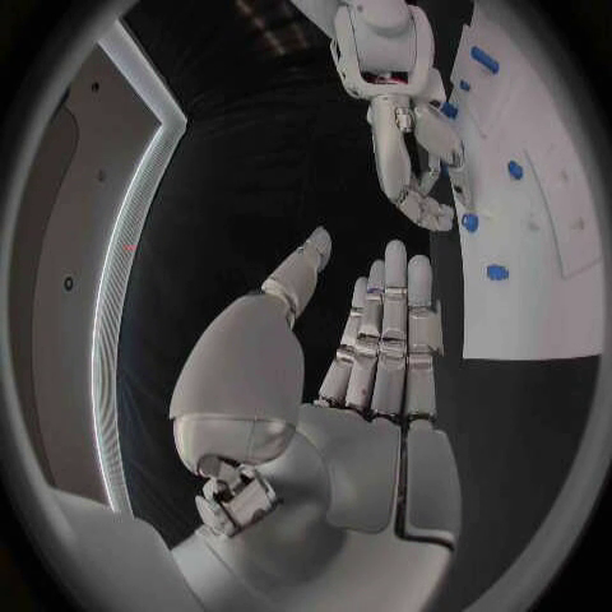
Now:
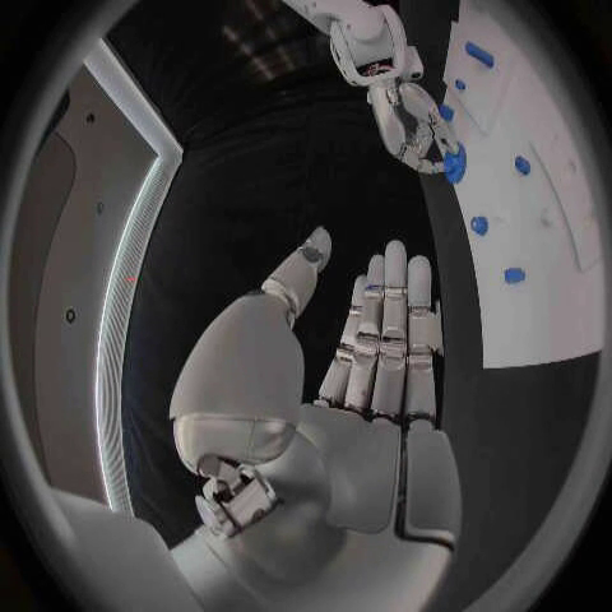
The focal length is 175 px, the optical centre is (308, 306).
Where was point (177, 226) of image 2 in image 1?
[178, 197]
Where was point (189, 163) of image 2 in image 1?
[192, 134]
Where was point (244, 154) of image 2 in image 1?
[249, 129]
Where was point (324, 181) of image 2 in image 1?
[327, 163]
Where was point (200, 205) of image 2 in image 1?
[202, 177]
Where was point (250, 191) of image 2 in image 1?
[253, 167]
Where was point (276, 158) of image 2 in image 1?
[280, 135]
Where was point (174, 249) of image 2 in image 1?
[174, 219]
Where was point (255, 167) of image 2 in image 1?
[259, 143]
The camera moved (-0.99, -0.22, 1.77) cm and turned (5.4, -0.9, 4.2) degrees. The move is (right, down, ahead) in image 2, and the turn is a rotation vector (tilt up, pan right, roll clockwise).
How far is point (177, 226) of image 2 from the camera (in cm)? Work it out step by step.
Same point in image 1: (178, 197)
Lens distortion: too large to triangulate
Depth by eye ≈ 96.9 cm
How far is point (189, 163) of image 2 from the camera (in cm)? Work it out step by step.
Same point in image 1: (192, 134)
Lens distortion: too large to triangulate
Depth by eye ≈ 119.5 cm
